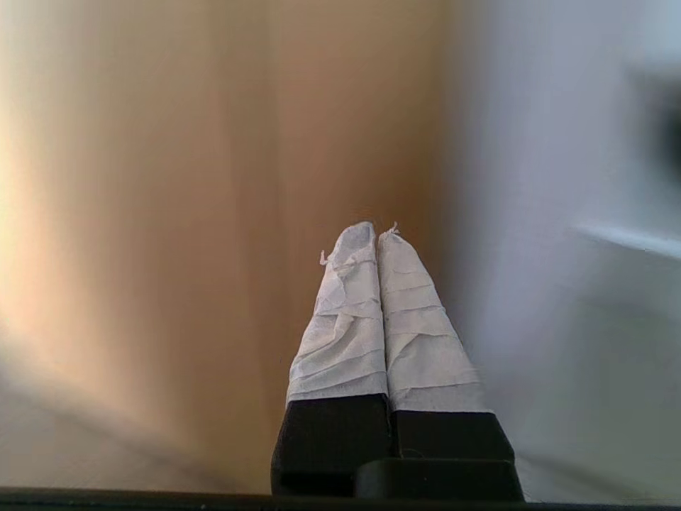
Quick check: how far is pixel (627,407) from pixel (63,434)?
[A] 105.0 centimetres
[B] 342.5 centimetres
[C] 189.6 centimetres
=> [A] 105.0 centimetres
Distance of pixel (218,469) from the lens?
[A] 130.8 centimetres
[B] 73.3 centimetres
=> [B] 73.3 centimetres
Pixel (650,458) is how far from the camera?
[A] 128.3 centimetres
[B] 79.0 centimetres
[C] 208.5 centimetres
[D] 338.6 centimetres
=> [B] 79.0 centimetres
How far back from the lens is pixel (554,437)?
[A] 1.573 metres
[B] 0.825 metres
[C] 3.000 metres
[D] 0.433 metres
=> [B] 0.825 metres
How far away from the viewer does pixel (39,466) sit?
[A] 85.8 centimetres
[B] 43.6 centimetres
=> [A] 85.8 centimetres
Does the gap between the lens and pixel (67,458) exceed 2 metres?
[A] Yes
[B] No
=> [B] No
